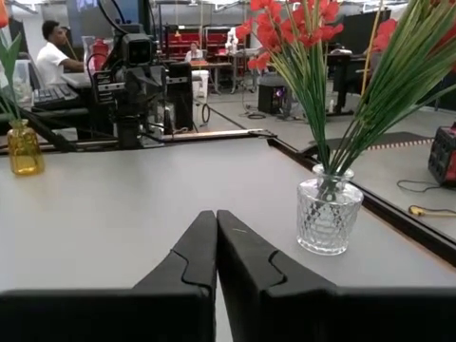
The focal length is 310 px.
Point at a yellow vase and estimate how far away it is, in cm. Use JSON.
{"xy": [24, 150], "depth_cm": 64.8}
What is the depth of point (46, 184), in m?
0.599
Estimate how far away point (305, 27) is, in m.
0.322
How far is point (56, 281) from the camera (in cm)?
34.1
